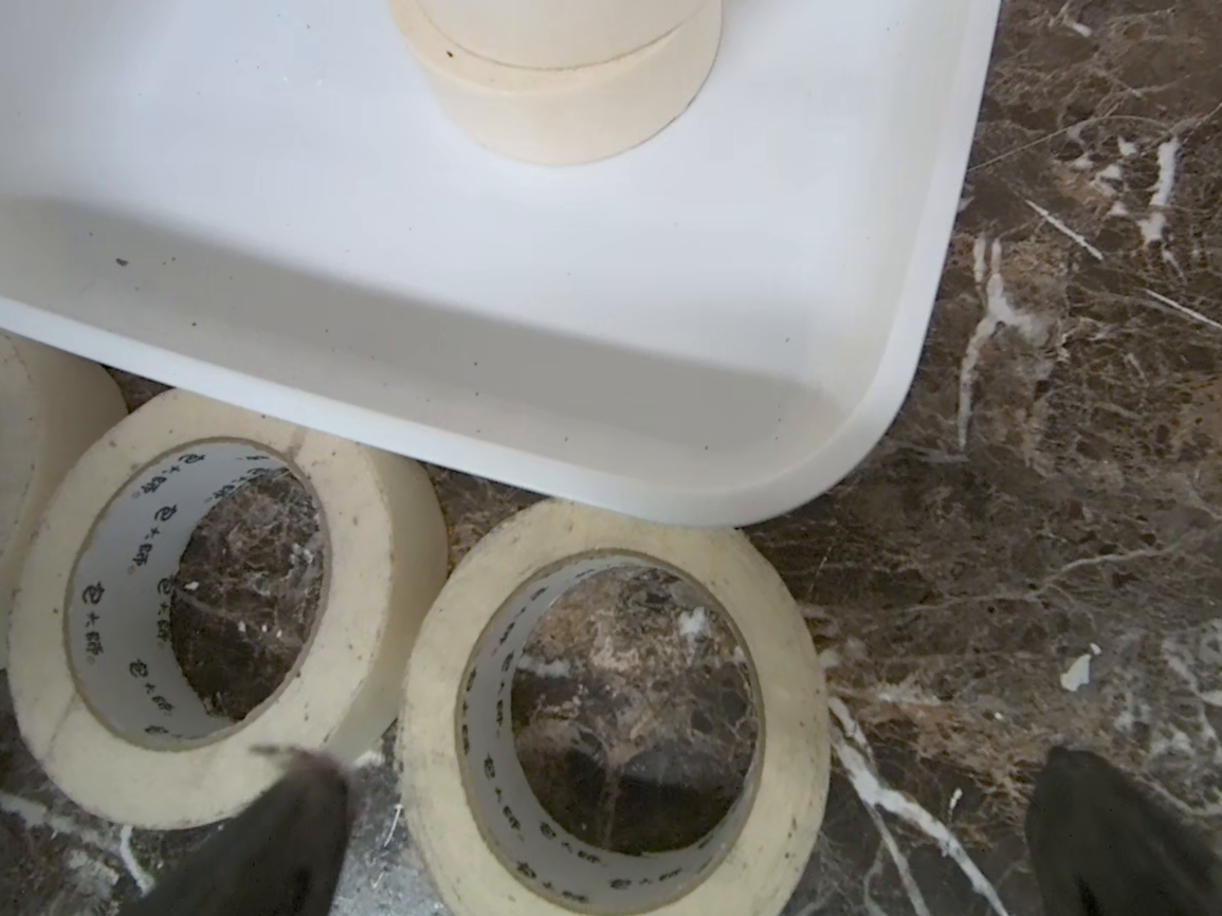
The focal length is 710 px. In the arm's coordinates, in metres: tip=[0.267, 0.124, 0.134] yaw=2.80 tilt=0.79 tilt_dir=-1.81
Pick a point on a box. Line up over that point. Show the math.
Box: at (126, 86)
Going straight down, the gripper lands at: (739, 708)
Error right in the picture ≈ -0.254 m
Error up in the picture ≈ 0.218 m
Picture right, in the arm's axes = (cos(yaw), sin(yaw)) = (cos(2.80), sin(2.80)) = (-0.942, 0.335)
Picture up, in the arm's axes = (-sin(yaw), cos(yaw)) = (-0.335, -0.942)
Move = error right × picture right + error up × picture up = -0.254 × (-0.942, 0.335) + 0.218 × (-0.335, -0.942) = (0.166, -0.290) m
New position = tip + move = (0.267, 0.124) + (0.166, -0.290) = (0.433, -0.166) m
Length of the move = √(0.166² + (-0.290)²) = 0.334 m
Lined up before moving (within 0.02 m)? 0.334 ≥ 0.02, so no
